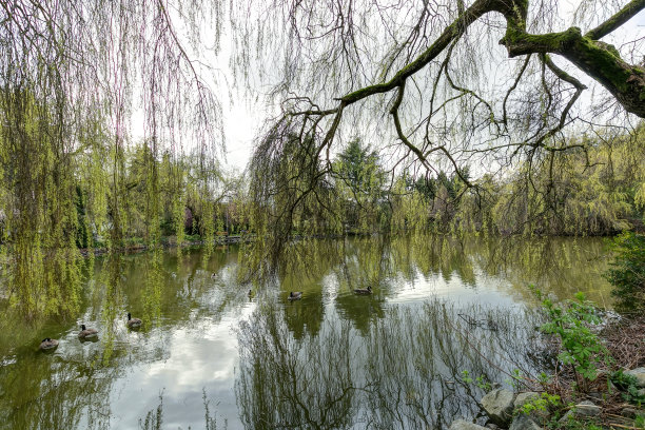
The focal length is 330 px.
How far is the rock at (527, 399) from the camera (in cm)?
225.4
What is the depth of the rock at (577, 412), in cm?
179.7
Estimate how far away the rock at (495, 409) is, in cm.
248.6
